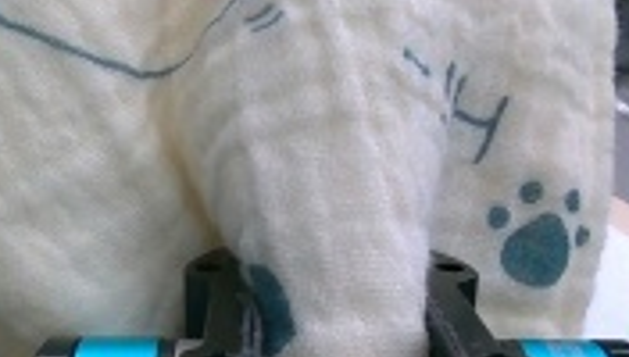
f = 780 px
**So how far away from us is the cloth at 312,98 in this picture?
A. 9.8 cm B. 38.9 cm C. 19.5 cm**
A

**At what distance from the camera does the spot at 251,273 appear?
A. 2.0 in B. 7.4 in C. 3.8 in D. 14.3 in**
C

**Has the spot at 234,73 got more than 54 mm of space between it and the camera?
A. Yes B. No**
A

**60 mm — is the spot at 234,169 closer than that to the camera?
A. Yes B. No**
B

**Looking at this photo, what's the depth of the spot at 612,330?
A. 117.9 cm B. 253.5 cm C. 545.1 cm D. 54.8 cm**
D

